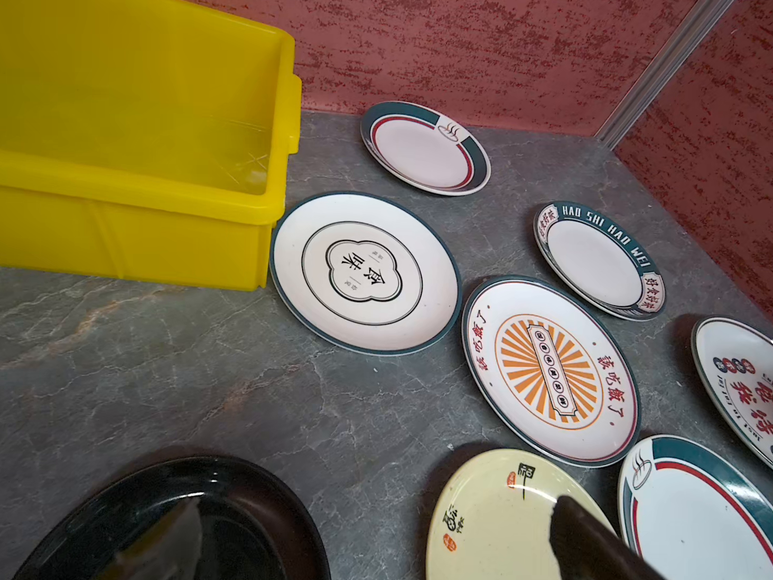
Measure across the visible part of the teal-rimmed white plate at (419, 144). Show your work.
True size ≈ 18.1 cm
Opposite edges: (362, 117), (488, 180)
Size in pixels = √((488 - 362)² + (180 - 117)²) = 141 px
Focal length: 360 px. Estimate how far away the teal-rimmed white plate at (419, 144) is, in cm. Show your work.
Distance = focal length · true size / size in pixels = 360 · 18.1 / 141 = 46.2 cm
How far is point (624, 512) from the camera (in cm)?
26.7
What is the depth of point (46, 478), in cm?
19.8
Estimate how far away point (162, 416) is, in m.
0.230
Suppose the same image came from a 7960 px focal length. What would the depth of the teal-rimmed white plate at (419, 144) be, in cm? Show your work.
Distance = focal length · true size / size in pixels = 7960 · 18.1 / 141 = 1021.8 cm
